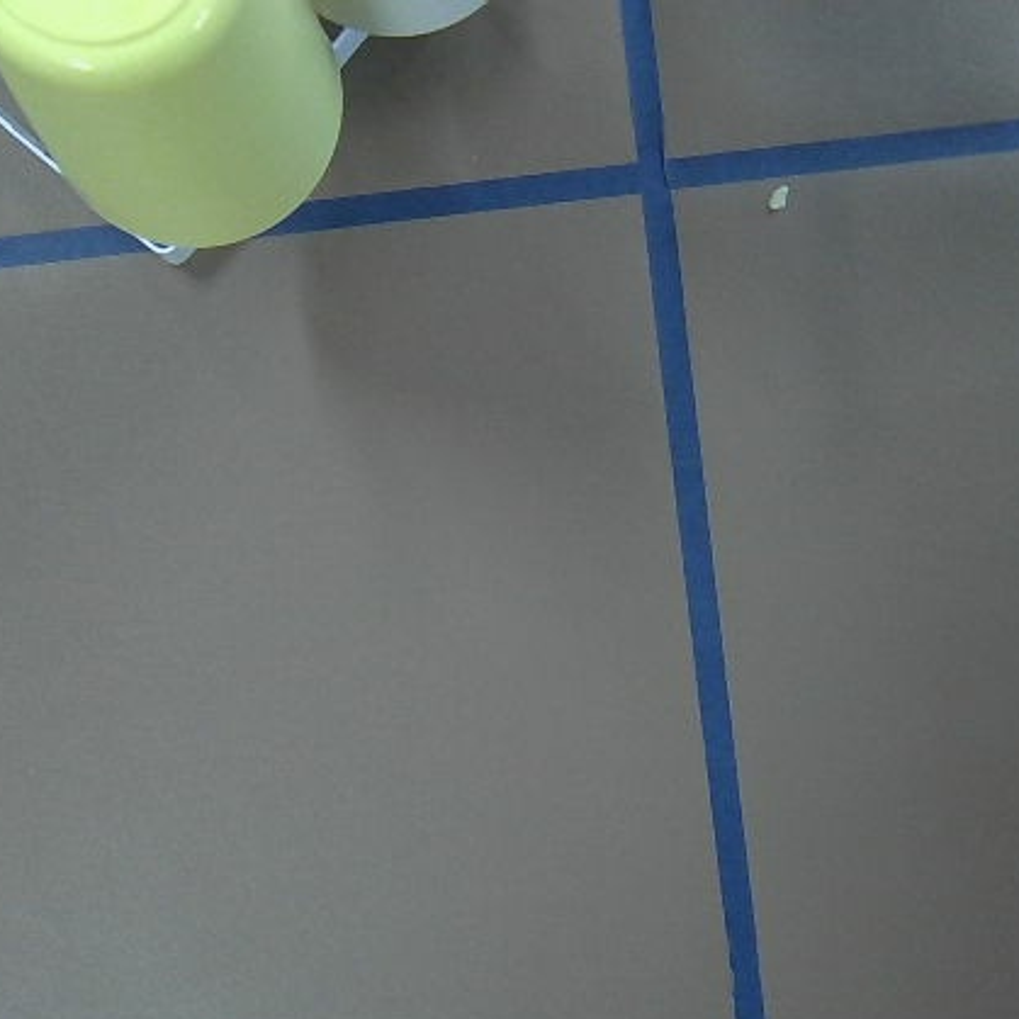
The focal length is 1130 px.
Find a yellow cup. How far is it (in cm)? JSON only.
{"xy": [186, 115], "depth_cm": 22.7}
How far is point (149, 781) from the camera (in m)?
0.372
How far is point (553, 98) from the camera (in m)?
0.366
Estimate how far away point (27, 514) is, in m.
0.369
